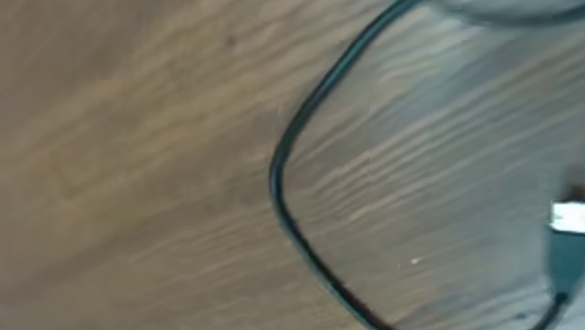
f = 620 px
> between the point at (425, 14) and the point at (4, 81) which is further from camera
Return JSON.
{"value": "point at (4, 81)"}
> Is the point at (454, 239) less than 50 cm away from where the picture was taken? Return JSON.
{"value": true}
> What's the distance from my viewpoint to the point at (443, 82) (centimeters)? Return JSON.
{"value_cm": 23.2}
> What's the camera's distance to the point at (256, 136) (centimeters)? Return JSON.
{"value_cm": 28.0}
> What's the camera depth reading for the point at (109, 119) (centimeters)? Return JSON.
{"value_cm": 31.6}
